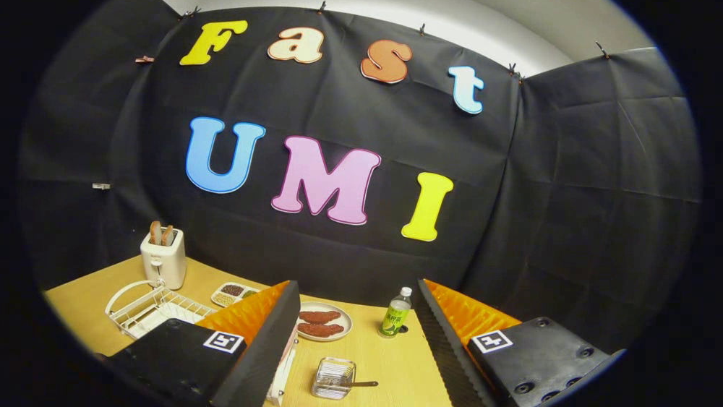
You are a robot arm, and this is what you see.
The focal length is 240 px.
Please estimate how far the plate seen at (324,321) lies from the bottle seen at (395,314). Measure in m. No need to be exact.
Approximately 0.21 m

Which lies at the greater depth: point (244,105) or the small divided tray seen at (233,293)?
Point (244,105)

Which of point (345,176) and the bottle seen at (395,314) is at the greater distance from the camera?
Point (345,176)

